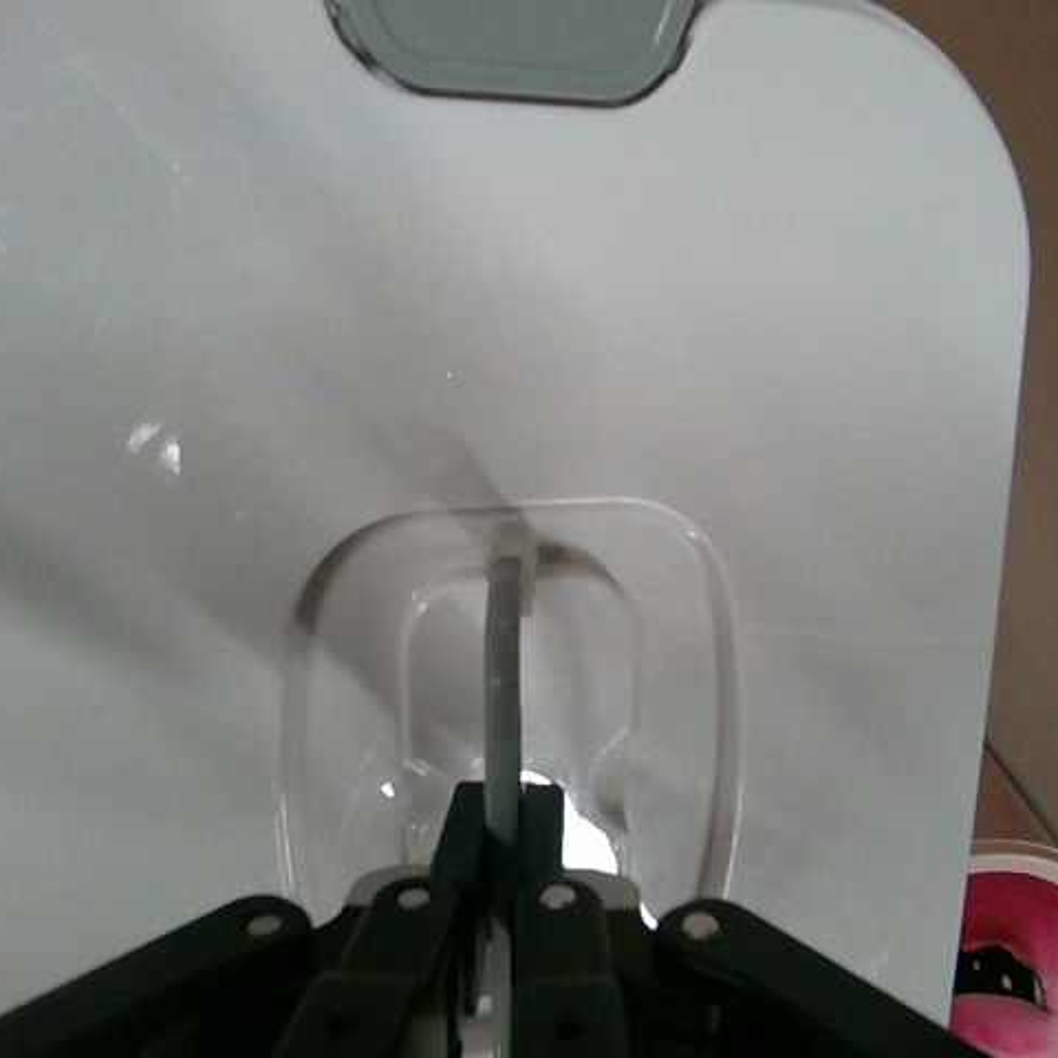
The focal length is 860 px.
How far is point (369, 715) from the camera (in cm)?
19.9
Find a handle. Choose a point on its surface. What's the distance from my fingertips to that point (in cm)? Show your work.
Where the fingertips would meet: at (506, 861), depth ≈ 16.4 cm
Handle: at (505, 664), depth ≈ 15.6 cm
Forward = object depth - fingertip depth = 15.6 - 16.4 = -0.8 cm
Right of the fingertips ≈ 0.0 cm
Down from the fingertips ≈ -3.9 cm
Distance = √(forward² + right² + down²) = √((-0.8)² + 0.0² + (-3.9)²) = 4.0 cm
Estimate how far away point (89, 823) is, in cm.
19.2
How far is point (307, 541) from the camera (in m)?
0.19
